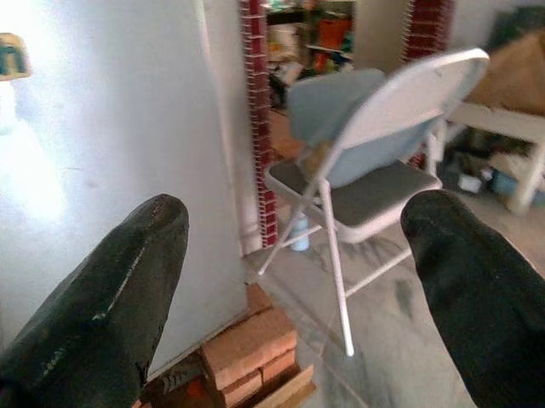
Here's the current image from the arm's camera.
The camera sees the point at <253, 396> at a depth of 77.3 cm.
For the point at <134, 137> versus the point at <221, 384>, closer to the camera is the point at <134, 137>.
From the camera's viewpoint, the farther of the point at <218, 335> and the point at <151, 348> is the point at <218, 335>.
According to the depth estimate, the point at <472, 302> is 7.1 cm from the camera.
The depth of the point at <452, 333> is 7.9 cm.
